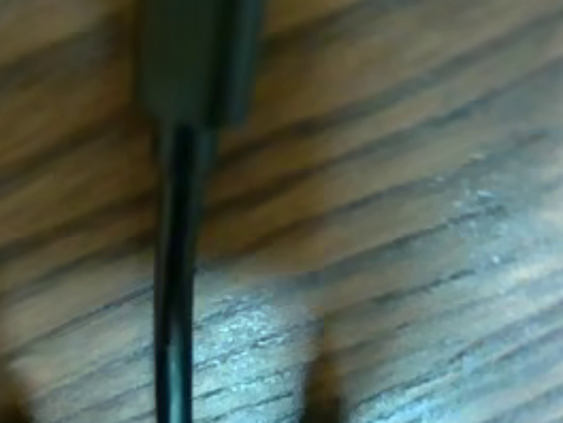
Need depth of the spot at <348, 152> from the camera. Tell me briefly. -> In camera coordinates, the spot at <348, 152> has a depth of 3.0 in.
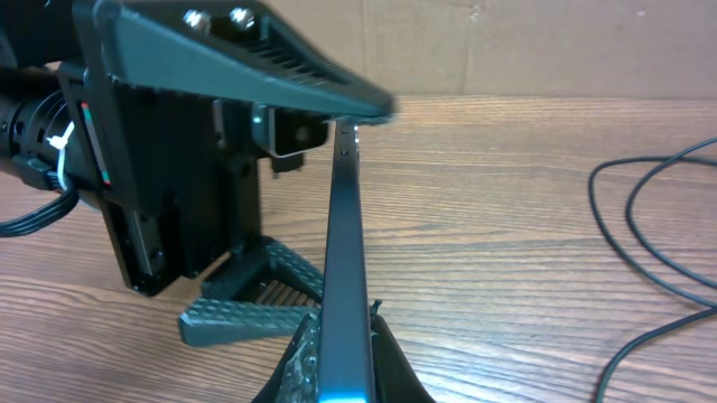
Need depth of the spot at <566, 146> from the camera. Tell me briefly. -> In camera coordinates, the spot at <566, 146> has a depth of 17.7 in.
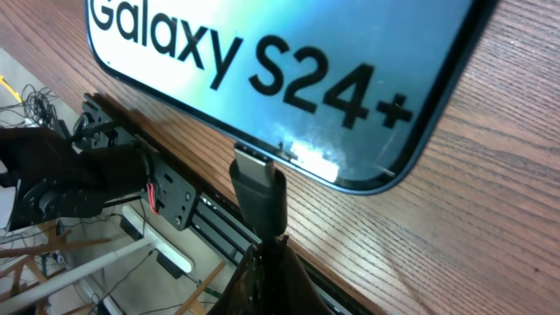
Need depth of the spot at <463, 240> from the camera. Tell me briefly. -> In camera coordinates, the spot at <463, 240> has a depth of 8.8 in.
